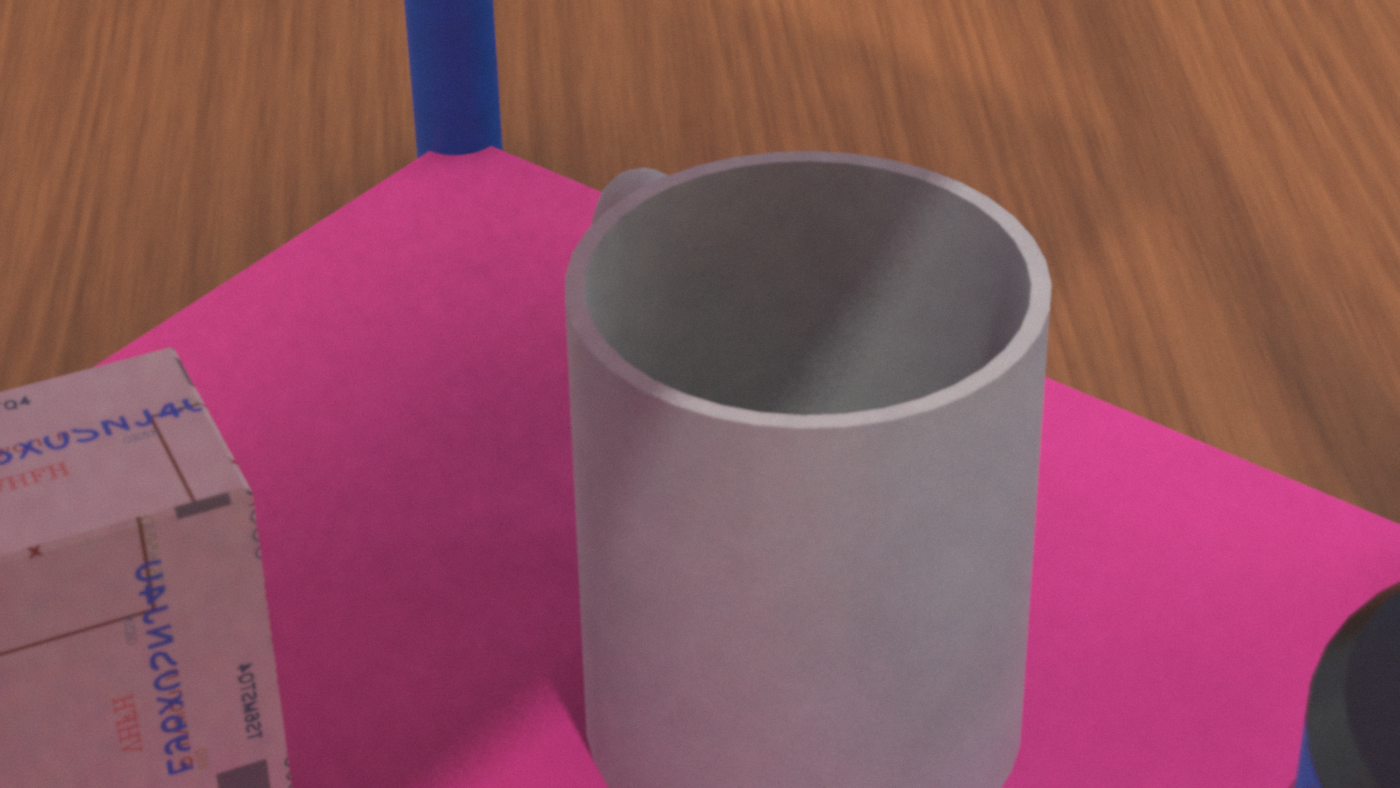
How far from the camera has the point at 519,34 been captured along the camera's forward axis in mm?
707

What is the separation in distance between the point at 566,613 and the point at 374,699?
1.52 inches

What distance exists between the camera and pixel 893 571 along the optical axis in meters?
0.44

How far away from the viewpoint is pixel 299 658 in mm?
516

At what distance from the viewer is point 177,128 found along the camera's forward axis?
2.215 ft

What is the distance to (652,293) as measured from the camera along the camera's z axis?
1.574 feet

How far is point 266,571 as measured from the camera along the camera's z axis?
53.5cm

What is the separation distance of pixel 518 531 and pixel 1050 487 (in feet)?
0.32

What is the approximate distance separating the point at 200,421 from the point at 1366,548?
222 millimetres

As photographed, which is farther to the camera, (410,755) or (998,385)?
(410,755)

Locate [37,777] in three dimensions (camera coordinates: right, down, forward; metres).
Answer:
(-0.094, 0.054, 0.422)

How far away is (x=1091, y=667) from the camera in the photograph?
0.51 m

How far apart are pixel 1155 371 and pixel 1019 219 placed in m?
0.06

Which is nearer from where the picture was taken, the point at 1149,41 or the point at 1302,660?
the point at 1302,660

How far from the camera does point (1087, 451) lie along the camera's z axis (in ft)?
1.83

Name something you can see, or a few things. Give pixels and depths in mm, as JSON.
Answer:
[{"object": "mug", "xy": [805, 528], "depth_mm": 431}]

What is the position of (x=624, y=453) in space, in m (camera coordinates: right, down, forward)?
(-0.011, 0.009, 0.439)

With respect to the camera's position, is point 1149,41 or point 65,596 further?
point 1149,41
